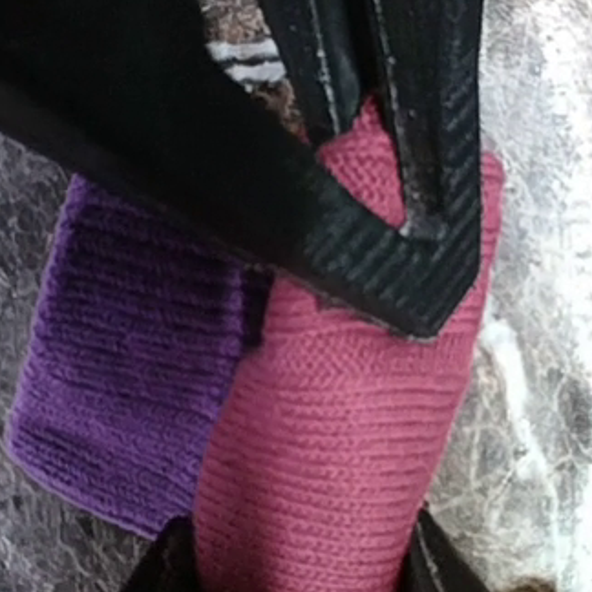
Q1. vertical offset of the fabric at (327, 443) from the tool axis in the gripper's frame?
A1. 2.5 cm up

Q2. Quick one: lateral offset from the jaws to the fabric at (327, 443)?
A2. 0.3 cm right

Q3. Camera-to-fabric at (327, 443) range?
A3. 7.7 cm

